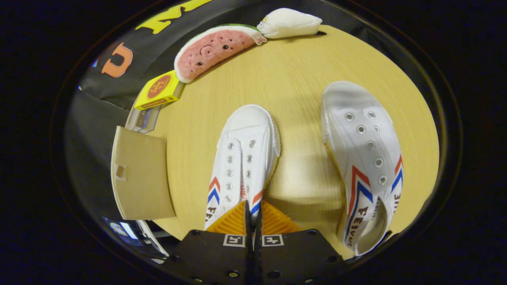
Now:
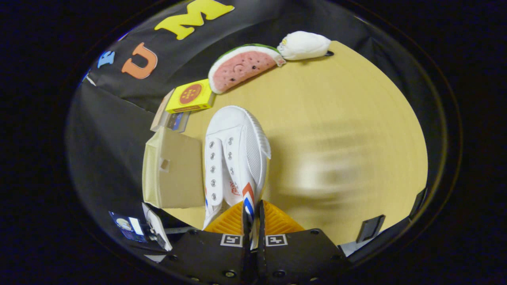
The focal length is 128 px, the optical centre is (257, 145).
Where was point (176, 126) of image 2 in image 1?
[146, 124]
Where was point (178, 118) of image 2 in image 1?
[147, 115]
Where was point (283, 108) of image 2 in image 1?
[259, 92]
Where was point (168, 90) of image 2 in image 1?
[142, 86]
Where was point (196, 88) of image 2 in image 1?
[164, 80]
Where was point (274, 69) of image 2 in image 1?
[252, 48]
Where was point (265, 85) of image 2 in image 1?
[239, 66]
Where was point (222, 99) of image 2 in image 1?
[190, 88]
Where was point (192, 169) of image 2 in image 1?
[155, 177]
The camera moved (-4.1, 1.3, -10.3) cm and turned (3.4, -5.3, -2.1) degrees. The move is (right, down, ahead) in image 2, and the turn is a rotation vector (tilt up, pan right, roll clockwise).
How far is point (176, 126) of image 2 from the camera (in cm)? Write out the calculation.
Same point in image 1: (146, 124)
Lens distortion: too large to triangulate
Depth ≈ 54.8 cm
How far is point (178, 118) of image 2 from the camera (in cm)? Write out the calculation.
Same point in image 1: (147, 115)
Lens distortion: too large to triangulate
Depth ≈ 55.8 cm
